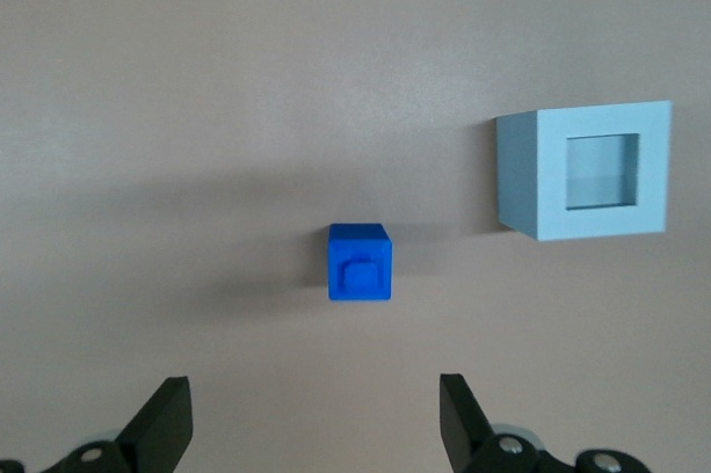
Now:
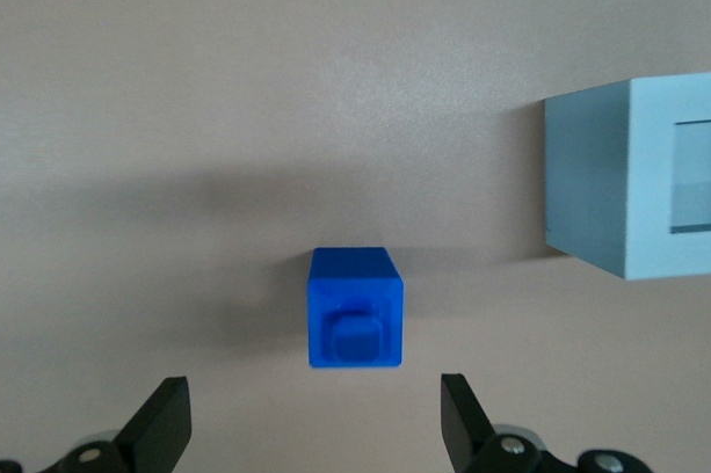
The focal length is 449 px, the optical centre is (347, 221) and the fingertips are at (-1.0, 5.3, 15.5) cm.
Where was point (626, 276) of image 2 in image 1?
[538, 239]
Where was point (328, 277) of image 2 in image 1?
[342, 239]
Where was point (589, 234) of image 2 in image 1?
[520, 213]
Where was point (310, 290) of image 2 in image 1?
[329, 248]
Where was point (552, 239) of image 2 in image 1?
[501, 217]
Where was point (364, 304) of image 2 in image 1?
[366, 256]
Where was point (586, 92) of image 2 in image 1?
[517, 115]
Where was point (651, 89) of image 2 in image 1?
[550, 117]
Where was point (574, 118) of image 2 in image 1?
[511, 133]
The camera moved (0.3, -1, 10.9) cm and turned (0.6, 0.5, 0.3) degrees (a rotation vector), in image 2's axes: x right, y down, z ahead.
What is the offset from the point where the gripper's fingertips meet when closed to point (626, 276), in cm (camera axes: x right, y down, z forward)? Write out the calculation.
In image 1: (538, 239)
Lens distortion: small
With the camera's turn undone = (538, 239) rotated by (-0.6, -0.5, -0.3) degrees = (534, 243)
Parallax in x = 534 - 626 = -92 px
Pixels from centre = 534 - 347 = 187 px
Depth = (focal length · move right - pixels from centre · move ahead) / parallax = (449 · 0.3 - 187 · 10.9) / (-92) = (134.7 - 2038.3) / (-92) = -1903.6 / (-92) = 20.7 cm
Right of the camera ≈ 13.1 cm
Down from the camera ≈ 2.6 cm
From the fingertips = (right, down, depth) - fingertips = (13.1, 2.6, 20.7) - (-1.0, 5.3, 15.5) = (14.1, -2.7, 5.2) cm
If I closed now, would that point be between the fingertips? no
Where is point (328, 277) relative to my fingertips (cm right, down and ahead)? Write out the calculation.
In image 1: (342, 239)
Lens distortion: small
With the camera's turn undone = (342, 239) rotated by (-0.6, -0.5, -0.3) degrees = (338, 244)
Parallax in y = 244 - 277 = -33 px
Pixels from centre = 244 - 221 = 23 px
Depth = (focal length · move down - pixels from centre · move ahead) / parallax = (449 · (-1) - 23 · 10.9) / (-33) = (-449 - 250.7) / (-33) = -699.7 / (-33) = 21.2 cm
Right of the camera = (x - centre x) · depth / focal length = (328 - 347) · 21.2 / 449 = -0.9 cm
Down from the camera = (y - centre y) · depth / focal length = (277 - 221) · 21.2 / 449 = 2.6 cm
From the fingertips = (right, down, depth) - fingertips = (-0.9, 2.6, 21.2) - (-1.0, 5.3, 15.5) = (0.1, -2.7, 5.7) cm
If I closed now, would that point be between the fingertips? no
